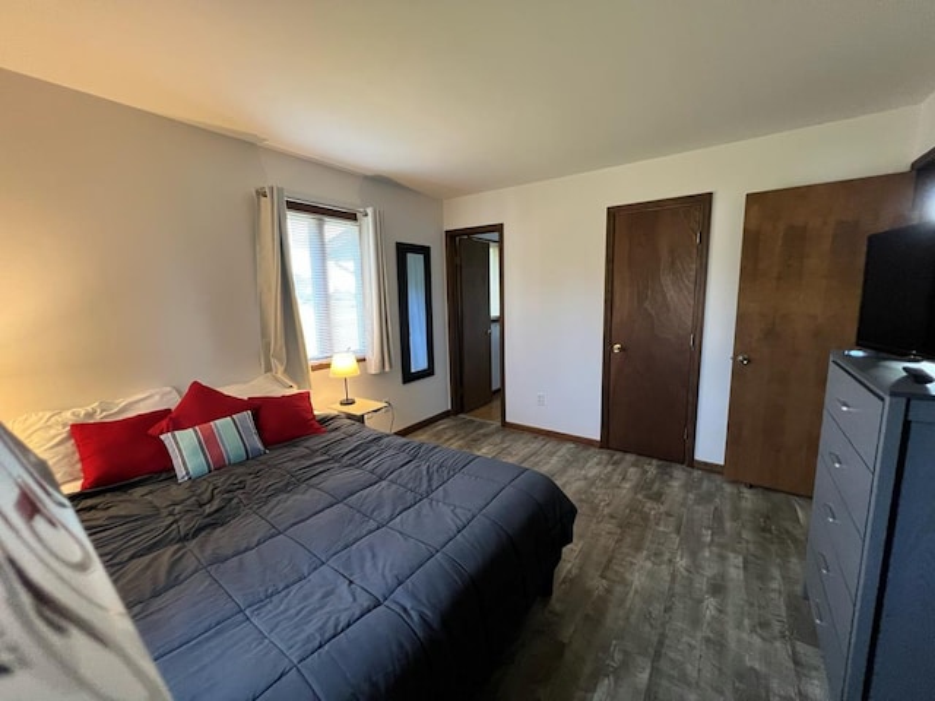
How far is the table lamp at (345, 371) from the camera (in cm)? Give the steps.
Edges: (339, 352), (352, 404)
Physical size ≈ 40.4 cm
Size in the image = √((352 − 339)² + (404 − 352)²) = 54 px
Focal length ≈ 400 px
Depth = focal length × physical size / size in the image = 400 × 40.4 / 54 = 299.3 cm
